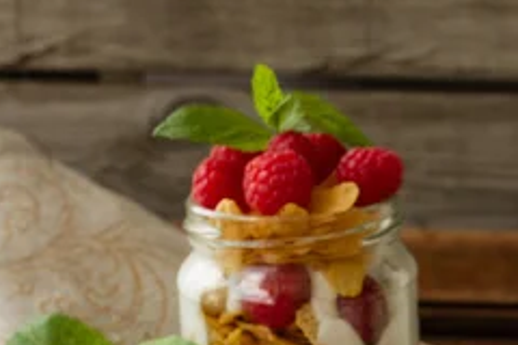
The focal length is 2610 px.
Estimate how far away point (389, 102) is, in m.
1.005
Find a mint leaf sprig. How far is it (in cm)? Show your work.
Location: (268, 121)
Edges: (152, 132), (348, 117)
Apparent span = √((348 − 152)² + (132 − 117)²) = 197 px
Real span ≈ 6.1 cm
Distance from the camera = focal length × real span / apparent span = 2610 × 6.1 / 197 = 80.8 cm
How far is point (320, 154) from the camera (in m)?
0.812
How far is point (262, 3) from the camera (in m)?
0.993
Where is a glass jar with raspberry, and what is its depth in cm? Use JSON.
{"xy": [305, 324], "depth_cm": 79.3}
